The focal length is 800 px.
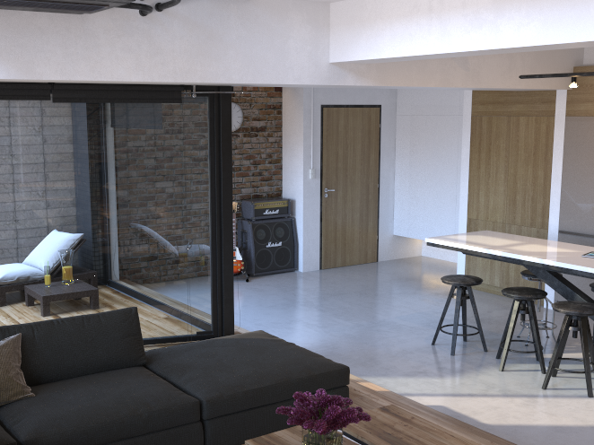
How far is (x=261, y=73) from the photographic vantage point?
589cm

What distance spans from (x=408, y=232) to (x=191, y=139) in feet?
17.0

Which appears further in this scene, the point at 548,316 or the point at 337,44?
the point at 548,316

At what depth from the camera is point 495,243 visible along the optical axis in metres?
7.01

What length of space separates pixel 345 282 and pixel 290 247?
957 millimetres

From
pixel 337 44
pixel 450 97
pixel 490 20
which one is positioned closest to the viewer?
pixel 490 20

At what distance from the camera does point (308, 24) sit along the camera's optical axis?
20.0 feet

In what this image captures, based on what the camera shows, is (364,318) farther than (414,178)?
No

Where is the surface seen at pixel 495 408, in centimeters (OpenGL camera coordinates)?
(139, -130, -557)

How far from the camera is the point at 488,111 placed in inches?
349

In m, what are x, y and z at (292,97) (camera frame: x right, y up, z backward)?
(-0.05, 1.58, -10.14)

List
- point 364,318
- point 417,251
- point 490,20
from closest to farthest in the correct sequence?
1. point 490,20
2. point 364,318
3. point 417,251

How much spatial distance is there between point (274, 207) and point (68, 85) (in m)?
4.82

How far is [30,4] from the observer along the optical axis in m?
4.58

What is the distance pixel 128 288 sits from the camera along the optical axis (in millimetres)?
6302

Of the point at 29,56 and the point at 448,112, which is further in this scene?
the point at 448,112

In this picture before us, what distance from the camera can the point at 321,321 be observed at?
7849 mm

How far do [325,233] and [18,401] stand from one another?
6622mm

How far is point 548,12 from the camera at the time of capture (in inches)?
181

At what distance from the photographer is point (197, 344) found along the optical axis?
16.7ft

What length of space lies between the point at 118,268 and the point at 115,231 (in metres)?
0.30

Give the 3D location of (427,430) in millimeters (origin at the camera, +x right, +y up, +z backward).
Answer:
(622, -990, -3776)

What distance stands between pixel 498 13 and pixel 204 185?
265cm
